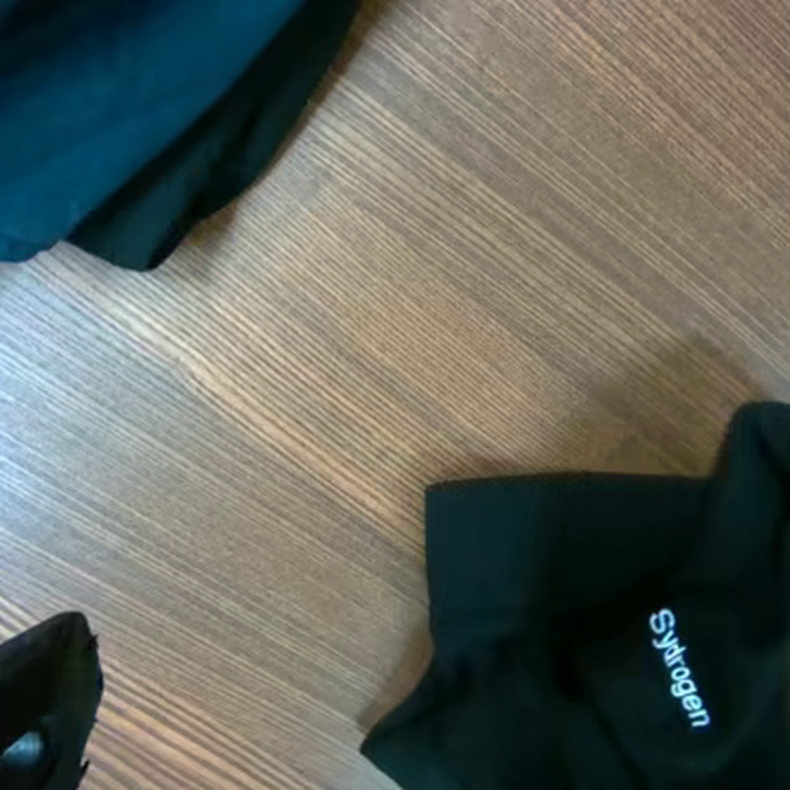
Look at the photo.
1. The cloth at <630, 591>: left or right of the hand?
Right
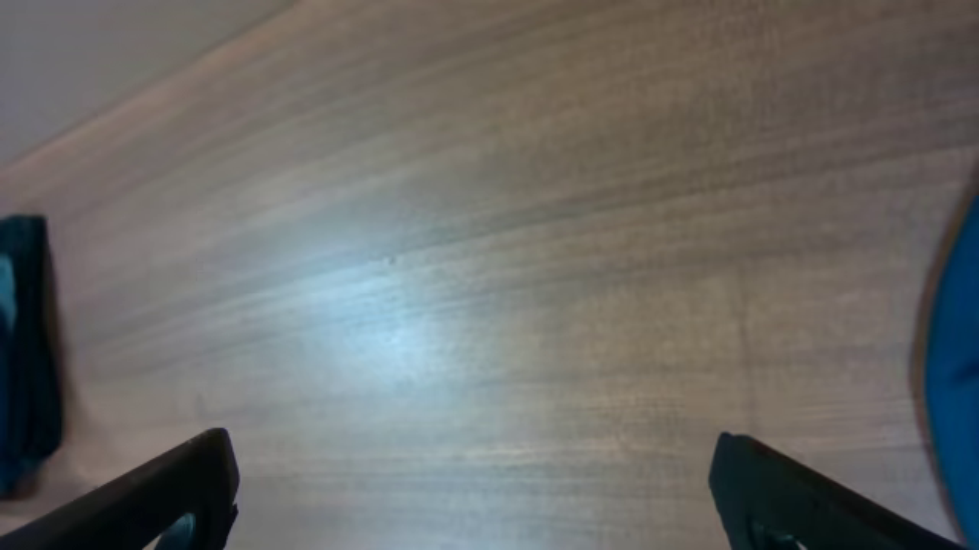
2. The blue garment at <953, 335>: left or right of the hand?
Right
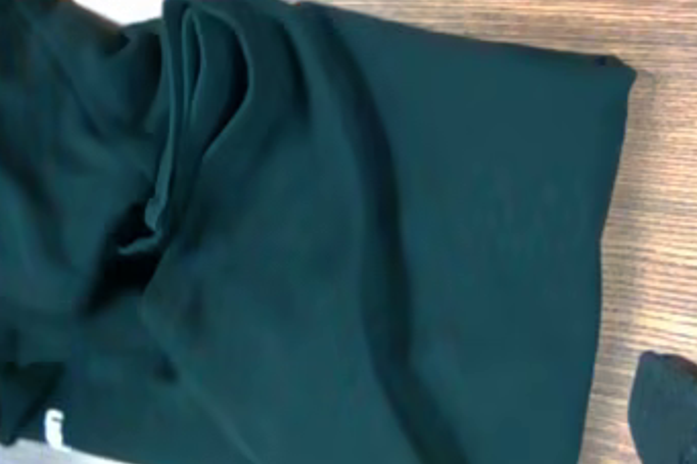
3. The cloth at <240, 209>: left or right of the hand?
Left
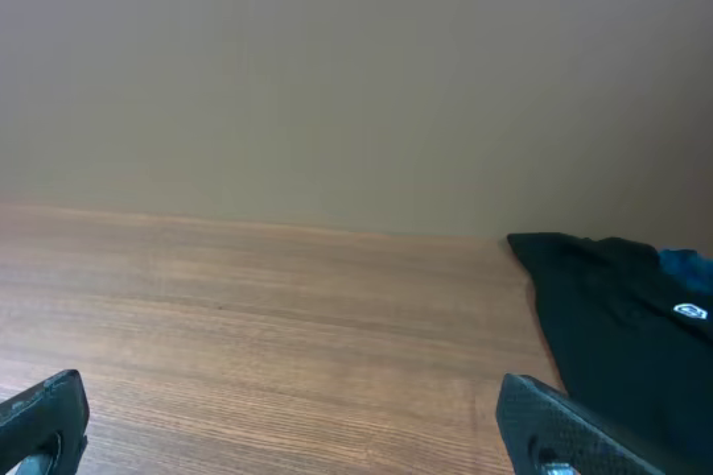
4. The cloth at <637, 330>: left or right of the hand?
Right
